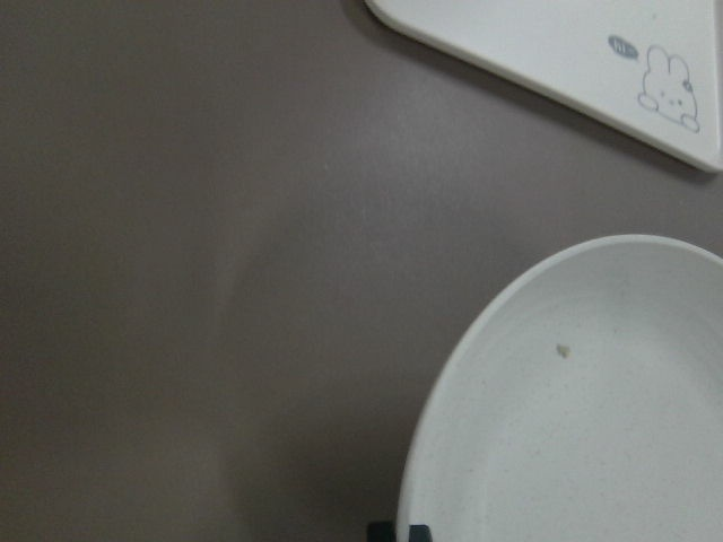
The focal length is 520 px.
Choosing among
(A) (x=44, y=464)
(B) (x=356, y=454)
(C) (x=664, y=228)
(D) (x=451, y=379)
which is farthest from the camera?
(C) (x=664, y=228)

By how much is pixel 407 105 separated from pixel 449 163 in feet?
0.132

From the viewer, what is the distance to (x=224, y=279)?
0.782 feet

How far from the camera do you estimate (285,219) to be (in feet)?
0.839

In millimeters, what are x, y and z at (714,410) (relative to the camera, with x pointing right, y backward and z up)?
(143, -211, -55)

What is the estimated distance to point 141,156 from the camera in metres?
0.239

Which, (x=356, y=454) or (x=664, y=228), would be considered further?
(x=664, y=228)

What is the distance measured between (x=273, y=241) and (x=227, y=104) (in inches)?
2.86

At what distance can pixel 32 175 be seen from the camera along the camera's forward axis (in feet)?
0.723

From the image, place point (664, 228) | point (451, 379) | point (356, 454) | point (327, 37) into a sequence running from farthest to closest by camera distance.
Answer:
point (664, 228) > point (327, 37) > point (356, 454) > point (451, 379)

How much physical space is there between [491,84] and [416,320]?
6.32 inches

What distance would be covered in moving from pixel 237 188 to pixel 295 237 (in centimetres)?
3.6

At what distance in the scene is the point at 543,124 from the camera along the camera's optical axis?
33.2cm

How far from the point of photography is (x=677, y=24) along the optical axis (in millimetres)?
408

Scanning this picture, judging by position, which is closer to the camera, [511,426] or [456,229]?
[511,426]

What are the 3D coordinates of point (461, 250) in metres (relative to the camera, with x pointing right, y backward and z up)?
(0.055, -0.288, 0.013)

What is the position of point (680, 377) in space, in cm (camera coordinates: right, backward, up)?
(12.7, -20.8, -4.2)

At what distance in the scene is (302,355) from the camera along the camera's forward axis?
9.58 inches

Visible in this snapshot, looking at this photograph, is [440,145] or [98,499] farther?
[440,145]

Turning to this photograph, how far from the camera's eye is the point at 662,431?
0.668ft

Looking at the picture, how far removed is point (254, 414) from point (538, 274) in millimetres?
133

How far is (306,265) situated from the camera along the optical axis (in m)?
0.254

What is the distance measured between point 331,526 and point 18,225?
0.183m
